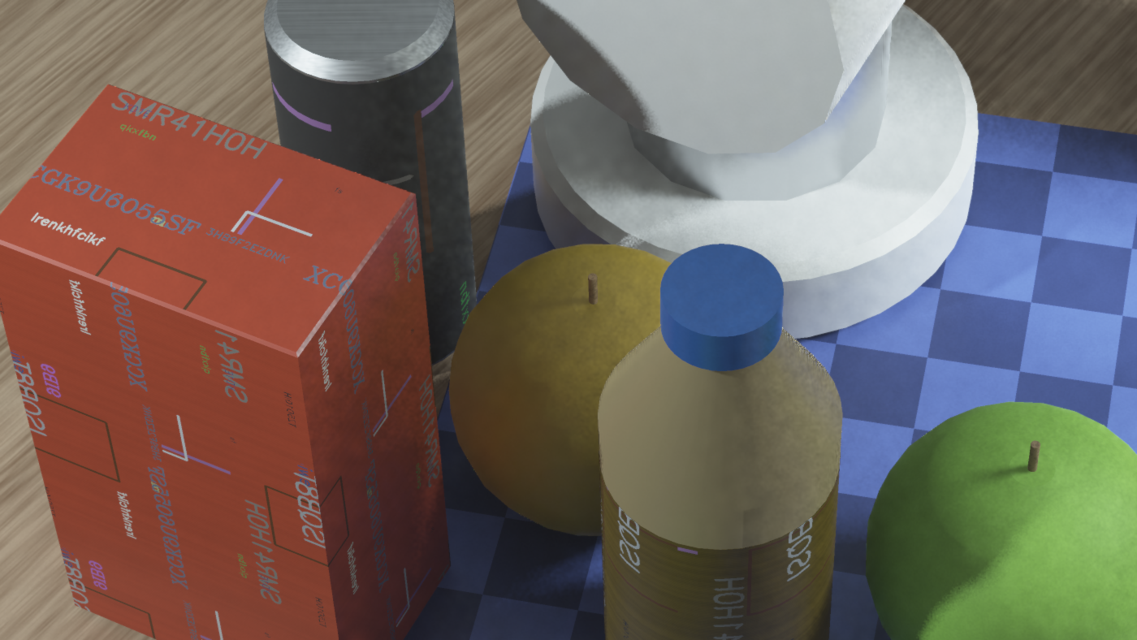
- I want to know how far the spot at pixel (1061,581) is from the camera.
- It's about 0.813 m away.
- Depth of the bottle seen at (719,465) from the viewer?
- 0.773 m or so.
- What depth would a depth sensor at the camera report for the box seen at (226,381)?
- Somewhere near 0.773 m.
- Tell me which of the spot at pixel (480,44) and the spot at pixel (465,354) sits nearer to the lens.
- Going with the spot at pixel (465,354).
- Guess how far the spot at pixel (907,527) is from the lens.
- Close to 0.831 m.
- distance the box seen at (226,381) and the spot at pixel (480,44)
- Approximately 0.297 m.
